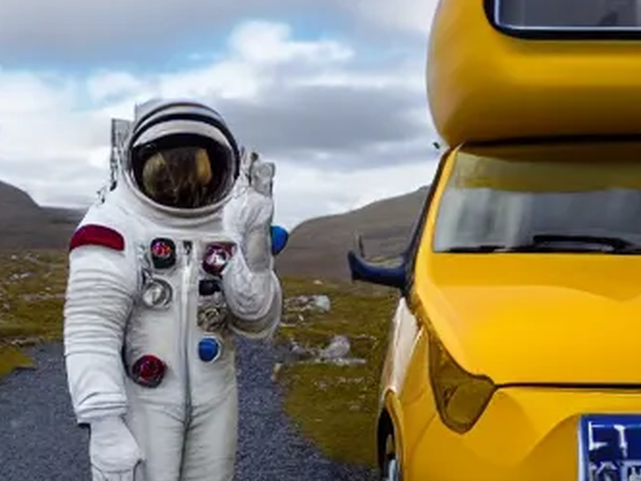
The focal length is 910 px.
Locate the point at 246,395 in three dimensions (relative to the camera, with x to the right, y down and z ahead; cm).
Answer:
(-116, 247, 1481)

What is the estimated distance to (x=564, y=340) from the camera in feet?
11.3

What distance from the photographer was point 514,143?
5.41 m

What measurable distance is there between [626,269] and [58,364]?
19.2 m

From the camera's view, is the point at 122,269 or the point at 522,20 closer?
the point at 122,269

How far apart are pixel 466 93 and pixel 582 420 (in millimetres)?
2573

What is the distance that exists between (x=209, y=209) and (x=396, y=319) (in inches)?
68.8

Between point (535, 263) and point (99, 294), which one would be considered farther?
point (535, 263)

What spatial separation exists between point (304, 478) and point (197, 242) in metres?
5.15

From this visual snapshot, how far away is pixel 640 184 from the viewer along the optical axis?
16.4 feet

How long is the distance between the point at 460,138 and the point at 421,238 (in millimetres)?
1031

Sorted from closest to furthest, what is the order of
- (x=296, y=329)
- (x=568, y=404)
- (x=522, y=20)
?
(x=568, y=404) → (x=522, y=20) → (x=296, y=329)

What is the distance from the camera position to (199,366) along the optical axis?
377cm

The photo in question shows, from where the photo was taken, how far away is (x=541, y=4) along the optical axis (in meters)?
5.06

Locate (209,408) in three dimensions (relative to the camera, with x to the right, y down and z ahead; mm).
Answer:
(-441, 682, 3772)

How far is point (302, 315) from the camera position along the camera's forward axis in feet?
106

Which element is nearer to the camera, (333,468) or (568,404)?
(568,404)

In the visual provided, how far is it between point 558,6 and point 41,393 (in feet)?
46.0

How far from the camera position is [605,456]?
10.4 feet

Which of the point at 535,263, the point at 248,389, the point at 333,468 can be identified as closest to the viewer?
the point at 535,263

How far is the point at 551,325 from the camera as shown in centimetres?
355

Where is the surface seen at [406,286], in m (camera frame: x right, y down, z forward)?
(0.47, 0.25, 4.98)

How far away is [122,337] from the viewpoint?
12.0 feet
